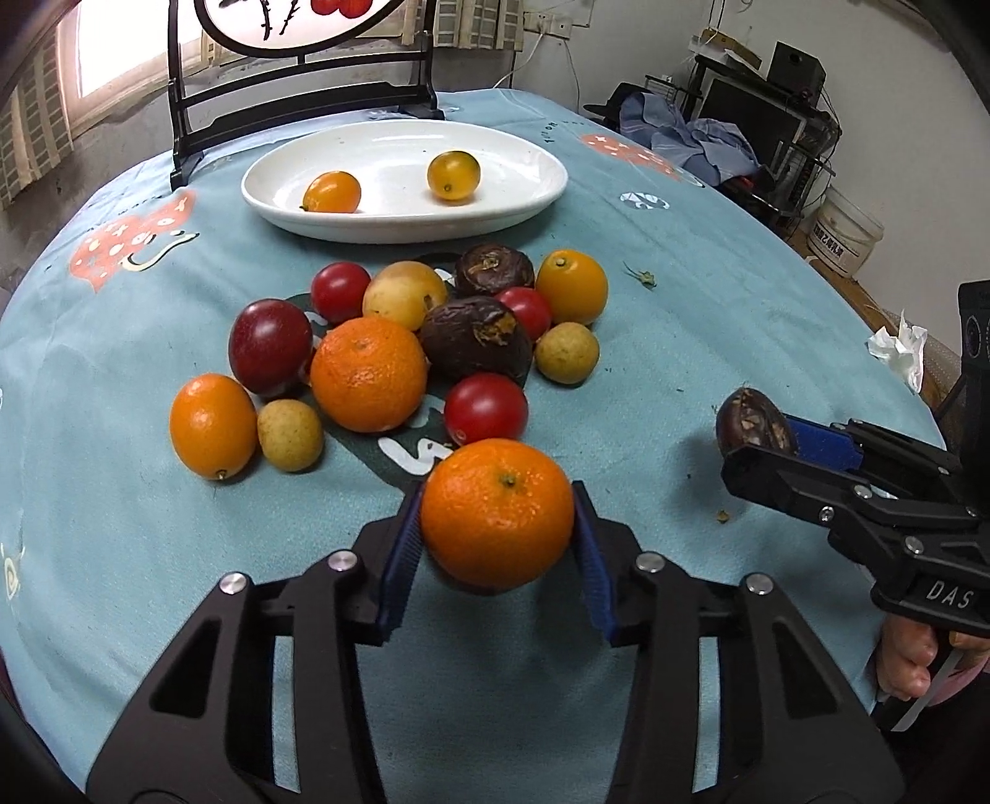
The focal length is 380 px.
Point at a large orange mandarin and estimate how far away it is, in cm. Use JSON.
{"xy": [498, 513], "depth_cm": 9.2}
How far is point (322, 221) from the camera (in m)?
0.170
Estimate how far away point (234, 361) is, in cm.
12.4
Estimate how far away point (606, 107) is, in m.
0.998
